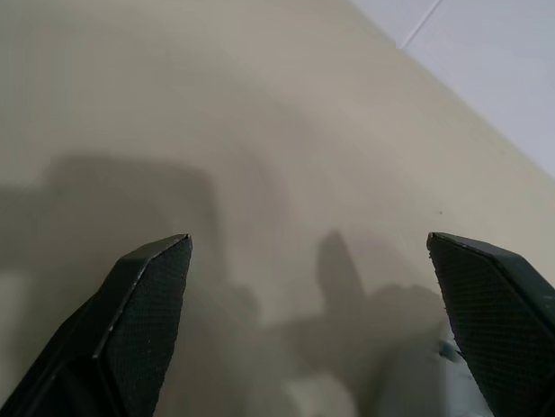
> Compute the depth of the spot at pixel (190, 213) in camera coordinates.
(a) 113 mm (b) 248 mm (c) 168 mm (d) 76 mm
(a)
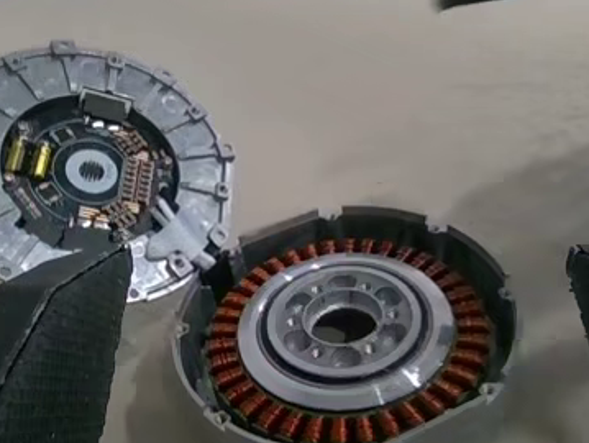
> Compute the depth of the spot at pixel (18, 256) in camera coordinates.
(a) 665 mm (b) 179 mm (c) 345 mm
(b)
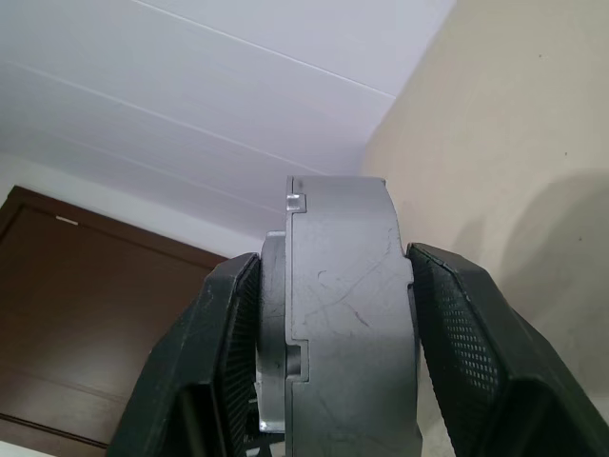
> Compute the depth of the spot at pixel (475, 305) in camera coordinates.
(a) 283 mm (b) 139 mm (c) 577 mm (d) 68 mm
(d)
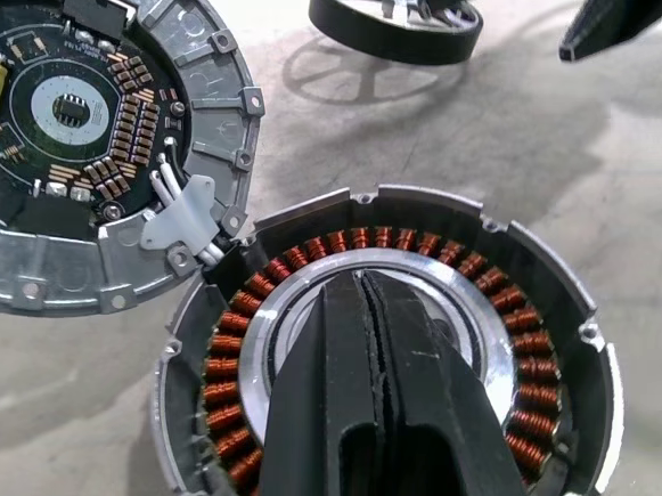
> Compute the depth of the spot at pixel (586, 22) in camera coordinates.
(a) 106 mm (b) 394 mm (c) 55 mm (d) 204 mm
(a)
